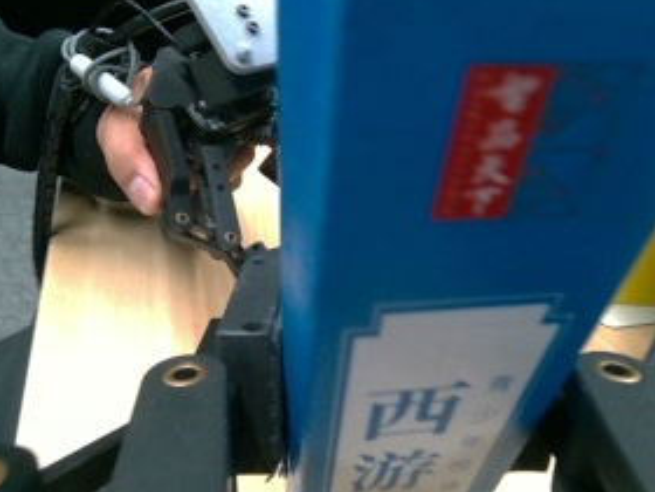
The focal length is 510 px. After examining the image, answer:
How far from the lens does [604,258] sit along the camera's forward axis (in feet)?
0.170

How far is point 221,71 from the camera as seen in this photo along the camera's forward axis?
0.683 ft

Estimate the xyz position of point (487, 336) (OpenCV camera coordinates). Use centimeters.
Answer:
(1.8, 1.0, 5.7)

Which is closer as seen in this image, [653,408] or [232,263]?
[653,408]

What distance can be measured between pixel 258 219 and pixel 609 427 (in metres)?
0.322

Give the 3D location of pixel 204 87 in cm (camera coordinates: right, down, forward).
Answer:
(-5.2, -6.6, 21.4)

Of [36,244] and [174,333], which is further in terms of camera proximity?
[36,244]

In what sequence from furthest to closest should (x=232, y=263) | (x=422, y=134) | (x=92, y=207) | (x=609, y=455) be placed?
(x=92, y=207)
(x=232, y=263)
(x=609, y=455)
(x=422, y=134)

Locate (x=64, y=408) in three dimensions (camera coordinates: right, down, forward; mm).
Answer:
(-126, 78, 242)

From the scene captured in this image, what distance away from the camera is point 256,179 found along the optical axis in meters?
0.404

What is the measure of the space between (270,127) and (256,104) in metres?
0.020

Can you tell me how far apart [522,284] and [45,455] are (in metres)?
0.242

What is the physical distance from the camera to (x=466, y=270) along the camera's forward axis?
0.165 feet

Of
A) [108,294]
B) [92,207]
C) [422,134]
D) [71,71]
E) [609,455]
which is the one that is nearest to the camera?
[422,134]

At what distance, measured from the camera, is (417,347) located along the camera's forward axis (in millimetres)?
57

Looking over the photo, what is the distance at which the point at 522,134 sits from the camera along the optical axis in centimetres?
4.1

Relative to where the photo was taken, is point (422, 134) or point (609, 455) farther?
point (609, 455)

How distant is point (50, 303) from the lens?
0.940ft

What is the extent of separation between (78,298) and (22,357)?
0.081m

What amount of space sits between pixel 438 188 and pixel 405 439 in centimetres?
4.0

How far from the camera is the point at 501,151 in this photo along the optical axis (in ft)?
0.138

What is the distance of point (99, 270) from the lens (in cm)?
31.0

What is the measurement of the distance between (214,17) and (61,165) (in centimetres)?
17.6
